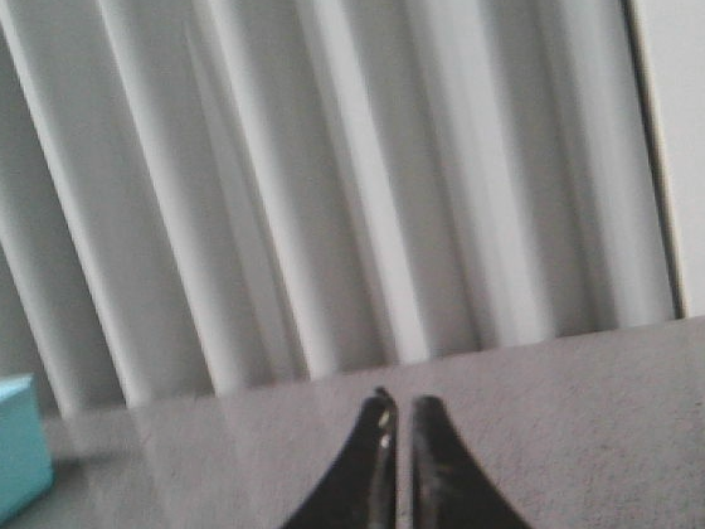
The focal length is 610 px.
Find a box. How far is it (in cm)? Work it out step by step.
Pixel: (15, 443)
Endpoints: (22, 375), (22, 509)
Size in pixels = 509 - 375 = 134 px
Actual size: about 12.0 cm
Depth = focal length * actual size / size in pixels = 610 * 12.0 / 134 = 54.6 cm
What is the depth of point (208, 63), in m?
0.697
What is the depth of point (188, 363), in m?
0.767
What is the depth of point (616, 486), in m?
0.382
